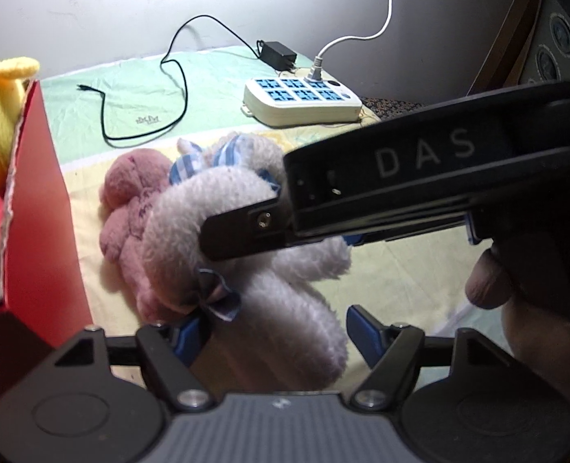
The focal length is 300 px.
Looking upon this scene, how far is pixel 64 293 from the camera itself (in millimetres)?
134

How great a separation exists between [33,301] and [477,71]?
1.47m

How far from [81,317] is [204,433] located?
0.15 metres

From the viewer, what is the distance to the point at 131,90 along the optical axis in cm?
38.7

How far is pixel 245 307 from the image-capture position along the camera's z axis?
0.12m

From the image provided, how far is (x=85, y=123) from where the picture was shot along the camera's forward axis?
1.050ft

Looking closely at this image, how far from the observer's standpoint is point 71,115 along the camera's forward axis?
0.33 meters

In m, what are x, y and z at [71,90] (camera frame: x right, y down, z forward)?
(-0.352, -0.234, 0.367)

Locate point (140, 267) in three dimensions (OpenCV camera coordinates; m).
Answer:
(-0.097, 0.024, 0.188)

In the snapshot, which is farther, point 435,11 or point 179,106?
point 435,11

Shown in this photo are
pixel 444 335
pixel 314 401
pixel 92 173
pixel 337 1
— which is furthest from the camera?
pixel 337 1

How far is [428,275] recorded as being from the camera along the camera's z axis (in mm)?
278

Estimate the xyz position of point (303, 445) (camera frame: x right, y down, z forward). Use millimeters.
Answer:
(3, 40, 46)

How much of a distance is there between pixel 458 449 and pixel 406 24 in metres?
0.97

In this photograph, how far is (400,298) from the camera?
0.25 m

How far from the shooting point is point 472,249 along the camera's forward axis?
32.0 cm

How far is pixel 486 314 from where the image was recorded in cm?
26.0

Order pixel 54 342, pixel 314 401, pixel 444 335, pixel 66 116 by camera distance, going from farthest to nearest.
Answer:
1. pixel 66 116
2. pixel 444 335
3. pixel 54 342
4. pixel 314 401

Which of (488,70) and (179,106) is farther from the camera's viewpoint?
(488,70)

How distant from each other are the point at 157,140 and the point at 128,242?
0.17m

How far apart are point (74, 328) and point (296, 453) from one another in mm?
144

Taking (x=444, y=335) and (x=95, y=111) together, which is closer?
(x=444, y=335)
